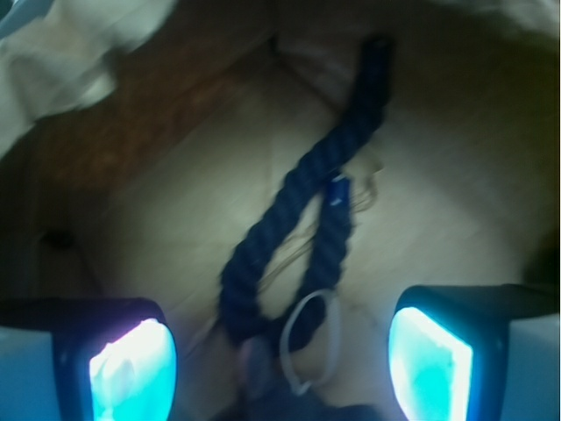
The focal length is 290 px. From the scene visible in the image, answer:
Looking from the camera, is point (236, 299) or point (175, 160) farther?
point (175, 160)

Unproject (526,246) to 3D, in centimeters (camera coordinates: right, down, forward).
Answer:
(13.5, 1.6, 13.9)

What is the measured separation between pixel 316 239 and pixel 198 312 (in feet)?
0.235

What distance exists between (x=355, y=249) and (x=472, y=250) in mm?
60

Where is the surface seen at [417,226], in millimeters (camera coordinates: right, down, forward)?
(79, 6, 149)

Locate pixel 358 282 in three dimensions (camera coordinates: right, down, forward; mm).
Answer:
(48, 35, 149)

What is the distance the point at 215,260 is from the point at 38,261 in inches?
4.14

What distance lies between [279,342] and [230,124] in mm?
116

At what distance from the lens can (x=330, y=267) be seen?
0.136 metres

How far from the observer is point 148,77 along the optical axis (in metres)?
0.132

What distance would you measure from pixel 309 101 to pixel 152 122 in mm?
87

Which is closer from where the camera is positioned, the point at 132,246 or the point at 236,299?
the point at 236,299

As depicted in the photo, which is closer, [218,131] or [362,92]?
[362,92]

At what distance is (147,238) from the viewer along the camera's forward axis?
6.17 inches

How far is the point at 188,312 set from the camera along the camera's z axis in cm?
14.9

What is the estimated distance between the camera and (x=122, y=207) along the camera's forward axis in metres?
0.160

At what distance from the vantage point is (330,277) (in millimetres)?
136

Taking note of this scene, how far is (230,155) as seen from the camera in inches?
6.33

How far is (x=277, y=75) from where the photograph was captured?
164 millimetres

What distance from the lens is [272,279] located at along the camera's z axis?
0.147 meters

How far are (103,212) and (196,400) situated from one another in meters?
0.112
